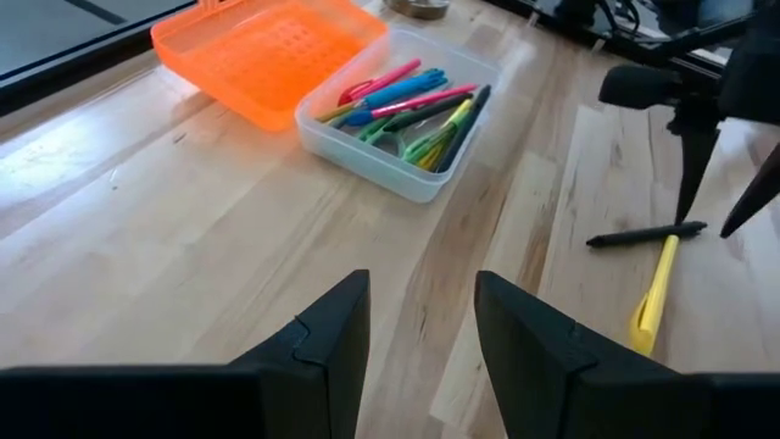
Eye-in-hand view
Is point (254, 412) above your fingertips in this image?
no

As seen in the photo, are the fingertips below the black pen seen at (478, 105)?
yes

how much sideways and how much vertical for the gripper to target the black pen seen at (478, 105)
7.1 centimetres right, then 3.2 centimetres up

